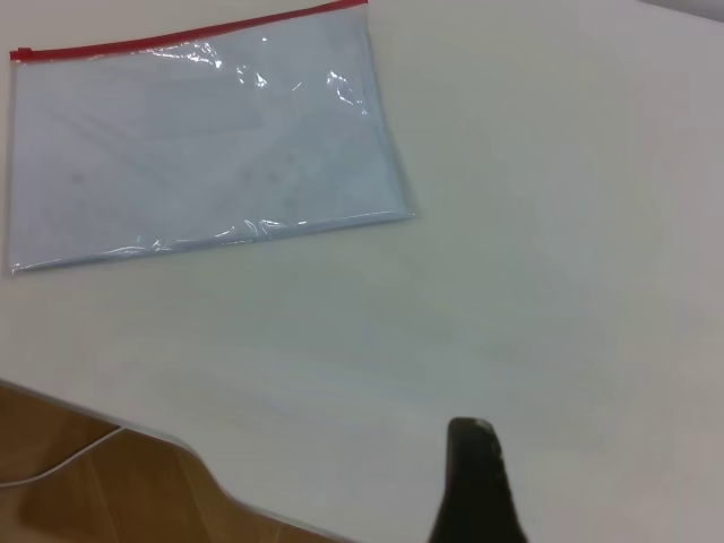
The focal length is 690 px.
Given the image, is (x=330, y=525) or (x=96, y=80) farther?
(x=96, y=80)

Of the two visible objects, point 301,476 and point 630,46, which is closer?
point 301,476

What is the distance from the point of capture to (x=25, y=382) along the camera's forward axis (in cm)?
48.0

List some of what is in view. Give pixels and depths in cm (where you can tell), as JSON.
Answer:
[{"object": "white cable", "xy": [61, 465]}, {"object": "bag", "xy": [205, 148], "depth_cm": 58.2}]

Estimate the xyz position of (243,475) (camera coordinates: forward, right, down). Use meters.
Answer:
(0.454, -0.074, 0.130)

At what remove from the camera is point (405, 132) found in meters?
0.599

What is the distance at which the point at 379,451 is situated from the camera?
46.5cm

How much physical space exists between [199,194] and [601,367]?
1.106 ft

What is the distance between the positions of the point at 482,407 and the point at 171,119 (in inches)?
13.97

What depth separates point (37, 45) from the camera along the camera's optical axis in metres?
0.631

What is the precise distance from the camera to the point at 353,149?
23.14 inches

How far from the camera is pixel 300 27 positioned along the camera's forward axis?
0.655 meters

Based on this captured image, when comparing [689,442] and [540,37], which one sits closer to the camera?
[689,442]

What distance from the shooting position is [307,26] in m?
0.656

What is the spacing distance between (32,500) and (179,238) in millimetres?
913

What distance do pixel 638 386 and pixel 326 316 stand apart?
22.9 cm

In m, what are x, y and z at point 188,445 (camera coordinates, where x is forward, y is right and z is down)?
(0.463, -0.112, 0.112)

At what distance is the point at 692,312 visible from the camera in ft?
1.723
